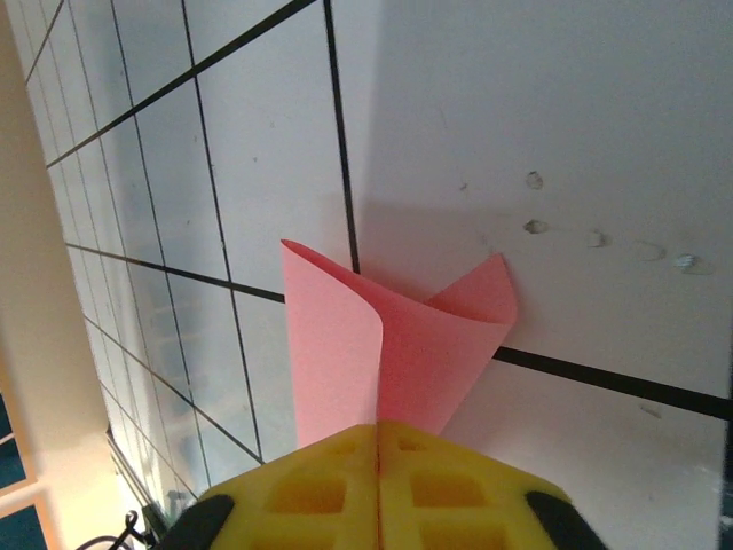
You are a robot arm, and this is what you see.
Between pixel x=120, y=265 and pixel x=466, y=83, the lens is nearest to pixel x=466, y=83.
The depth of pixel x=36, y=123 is 0.61 m.
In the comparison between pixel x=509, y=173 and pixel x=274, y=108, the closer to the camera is pixel x=509, y=173.
